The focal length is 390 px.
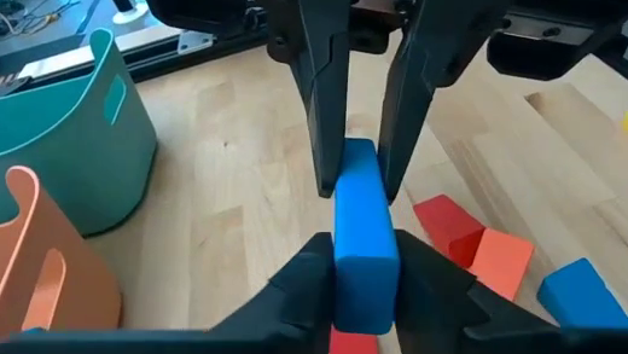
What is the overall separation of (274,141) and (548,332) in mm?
372

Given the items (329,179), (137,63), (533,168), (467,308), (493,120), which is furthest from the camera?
(137,63)

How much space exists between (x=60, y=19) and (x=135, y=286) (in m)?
3.899

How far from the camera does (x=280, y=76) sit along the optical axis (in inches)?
18.95

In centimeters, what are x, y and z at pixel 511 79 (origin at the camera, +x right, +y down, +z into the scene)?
(19.7, -9.7, 38.6)

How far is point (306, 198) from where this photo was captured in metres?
0.340

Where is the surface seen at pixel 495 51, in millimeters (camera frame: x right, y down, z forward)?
(83, -57, 178)

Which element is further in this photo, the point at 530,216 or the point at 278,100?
the point at 278,100

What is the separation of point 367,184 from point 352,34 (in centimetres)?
8.8

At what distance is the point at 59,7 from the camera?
3.566 m

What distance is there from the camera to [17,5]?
12.471 feet

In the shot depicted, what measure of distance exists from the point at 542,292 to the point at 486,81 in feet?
0.765

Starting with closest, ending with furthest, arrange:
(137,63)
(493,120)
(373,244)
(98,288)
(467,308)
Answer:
(467,308) < (373,244) < (98,288) < (493,120) < (137,63)

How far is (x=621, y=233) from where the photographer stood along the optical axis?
0.257 m

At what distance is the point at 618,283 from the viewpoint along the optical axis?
23.6cm

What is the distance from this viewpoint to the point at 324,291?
73mm

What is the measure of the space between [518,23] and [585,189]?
0.633 ft

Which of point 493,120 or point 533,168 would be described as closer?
point 533,168

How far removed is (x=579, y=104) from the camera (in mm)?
344

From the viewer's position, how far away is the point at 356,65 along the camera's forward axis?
0.461 meters

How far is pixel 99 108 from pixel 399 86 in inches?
11.07

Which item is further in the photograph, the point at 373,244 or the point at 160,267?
the point at 160,267

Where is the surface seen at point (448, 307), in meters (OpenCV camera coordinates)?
(0.022, 0.022, 0.064)
